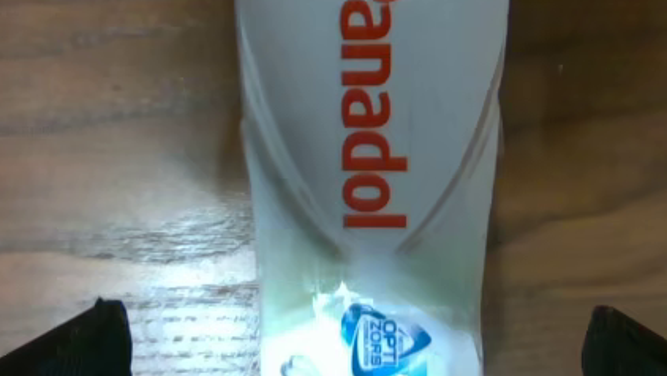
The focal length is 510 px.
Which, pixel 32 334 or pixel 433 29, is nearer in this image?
pixel 433 29

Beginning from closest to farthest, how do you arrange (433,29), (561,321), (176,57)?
1. (433,29)
2. (176,57)
3. (561,321)

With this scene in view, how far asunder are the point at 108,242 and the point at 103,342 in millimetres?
48

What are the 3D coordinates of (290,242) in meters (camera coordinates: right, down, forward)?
(-0.008, 0.010, 0.098)

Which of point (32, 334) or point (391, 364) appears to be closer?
point (391, 364)

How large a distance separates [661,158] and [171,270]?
12.6 centimetres

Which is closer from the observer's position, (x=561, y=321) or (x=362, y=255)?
(x=362, y=255)

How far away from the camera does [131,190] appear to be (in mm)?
128

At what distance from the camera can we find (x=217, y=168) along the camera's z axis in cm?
12.5

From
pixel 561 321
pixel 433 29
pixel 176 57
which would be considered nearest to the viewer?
pixel 433 29

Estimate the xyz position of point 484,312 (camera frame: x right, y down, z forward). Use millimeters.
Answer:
(40, 33, 137)

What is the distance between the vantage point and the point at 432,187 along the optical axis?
0.299 feet

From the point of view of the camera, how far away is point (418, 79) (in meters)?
0.086

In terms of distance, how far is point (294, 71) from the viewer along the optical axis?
0.288 ft

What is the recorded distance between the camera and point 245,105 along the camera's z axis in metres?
0.093

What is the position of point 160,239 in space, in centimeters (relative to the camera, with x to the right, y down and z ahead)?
(-4.3, 1.3, 13.1)

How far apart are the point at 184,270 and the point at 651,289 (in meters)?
0.123

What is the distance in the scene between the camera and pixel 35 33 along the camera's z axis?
116mm

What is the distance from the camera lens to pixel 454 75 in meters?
0.086

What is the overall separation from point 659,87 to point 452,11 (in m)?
0.067

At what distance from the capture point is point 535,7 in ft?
0.367

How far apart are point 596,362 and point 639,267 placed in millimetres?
54

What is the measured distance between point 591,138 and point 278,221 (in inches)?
3.11
